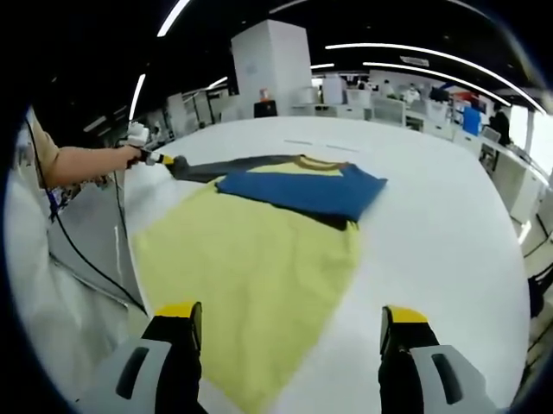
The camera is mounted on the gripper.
The point at (414, 187) and the point at (394, 127) differ in depth, and the closer of them is the point at (414, 187).
Along the camera's viewing axis, the point at (251, 277) is 18.3 cm out.
Between the point at (154, 289) and the point at (388, 311), the one closer to the camera is the point at (388, 311).
In this image, the depth of the point at (241, 214) is roughly 27.6 cm.
As the crow flies, the point at (241, 214) to the point at (394, 127) is 92.3 cm.
The scene depth at the point at (227, 209) is 29.4 cm.
